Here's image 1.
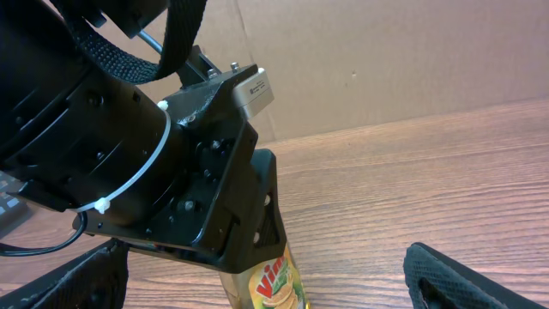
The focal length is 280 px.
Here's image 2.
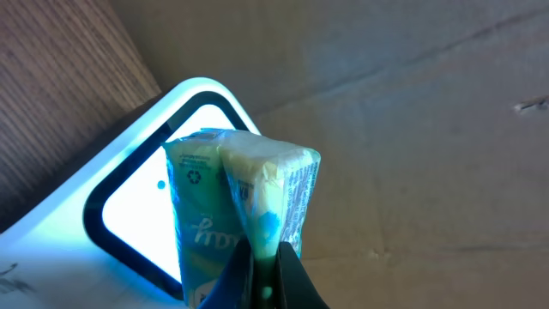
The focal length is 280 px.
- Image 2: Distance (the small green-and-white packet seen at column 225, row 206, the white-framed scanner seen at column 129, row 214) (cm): 4.0
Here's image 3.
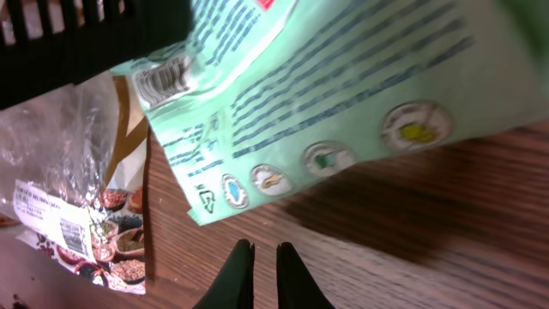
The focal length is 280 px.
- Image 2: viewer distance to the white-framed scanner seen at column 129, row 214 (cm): 10.7
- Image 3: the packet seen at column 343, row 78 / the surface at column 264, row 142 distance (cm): 2.7
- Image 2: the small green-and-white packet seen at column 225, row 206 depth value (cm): 9.8
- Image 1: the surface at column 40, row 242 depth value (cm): 51.6
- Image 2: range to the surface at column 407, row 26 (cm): 15.2
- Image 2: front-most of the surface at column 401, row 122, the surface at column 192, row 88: surface at column 192, row 88
